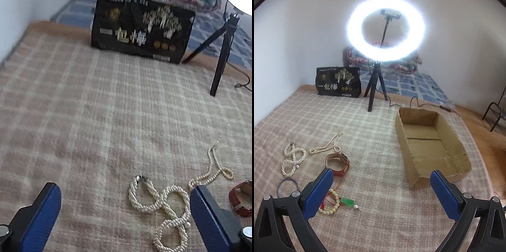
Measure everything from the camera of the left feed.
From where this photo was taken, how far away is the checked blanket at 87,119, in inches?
13.6 in.
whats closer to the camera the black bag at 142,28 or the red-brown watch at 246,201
The red-brown watch.
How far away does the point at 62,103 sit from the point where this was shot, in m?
0.358 m.
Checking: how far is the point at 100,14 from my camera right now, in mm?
458 mm.
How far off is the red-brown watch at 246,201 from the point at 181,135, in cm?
16.0 cm.
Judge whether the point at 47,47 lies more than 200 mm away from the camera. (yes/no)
Yes.
